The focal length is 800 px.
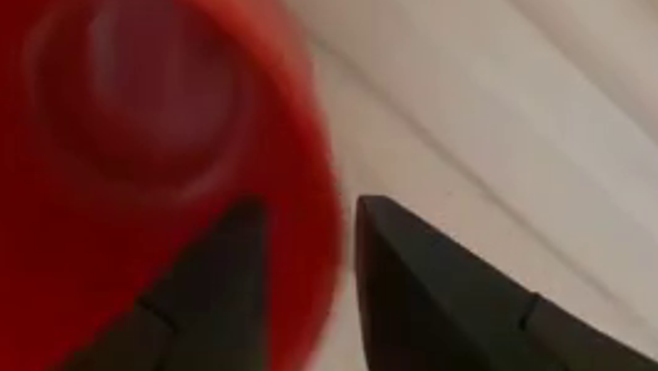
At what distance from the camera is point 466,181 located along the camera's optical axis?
207 millimetres

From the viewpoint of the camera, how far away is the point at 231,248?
3.44 inches

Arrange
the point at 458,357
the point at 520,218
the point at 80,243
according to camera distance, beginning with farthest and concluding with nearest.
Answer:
the point at 520,218
the point at 80,243
the point at 458,357

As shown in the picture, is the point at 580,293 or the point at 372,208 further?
the point at 580,293

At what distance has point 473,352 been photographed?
69mm

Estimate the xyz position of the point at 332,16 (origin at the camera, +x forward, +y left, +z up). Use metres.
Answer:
(0.191, -0.001, 0.041)

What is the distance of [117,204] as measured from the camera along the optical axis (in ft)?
0.647

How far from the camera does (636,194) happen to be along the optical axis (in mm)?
210

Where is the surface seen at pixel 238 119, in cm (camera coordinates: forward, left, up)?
(19.5, 2.2, 1.6)

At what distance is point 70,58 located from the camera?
0.188 m

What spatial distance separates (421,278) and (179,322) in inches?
0.99

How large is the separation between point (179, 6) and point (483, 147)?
0.083 m

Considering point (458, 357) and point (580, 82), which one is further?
point (580, 82)

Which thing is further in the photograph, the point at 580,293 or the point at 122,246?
the point at 580,293

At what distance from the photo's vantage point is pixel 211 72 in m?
0.192

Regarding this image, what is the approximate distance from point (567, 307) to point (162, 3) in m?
0.130

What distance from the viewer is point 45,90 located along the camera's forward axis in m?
0.188

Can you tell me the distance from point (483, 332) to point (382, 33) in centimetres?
13.1

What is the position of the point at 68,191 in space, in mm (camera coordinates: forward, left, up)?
(191, 64, -2)

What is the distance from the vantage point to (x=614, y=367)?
0.222 feet

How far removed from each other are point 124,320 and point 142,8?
130 mm

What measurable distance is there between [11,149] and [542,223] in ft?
0.432

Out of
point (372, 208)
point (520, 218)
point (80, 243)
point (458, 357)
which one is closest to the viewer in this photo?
point (458, 357)
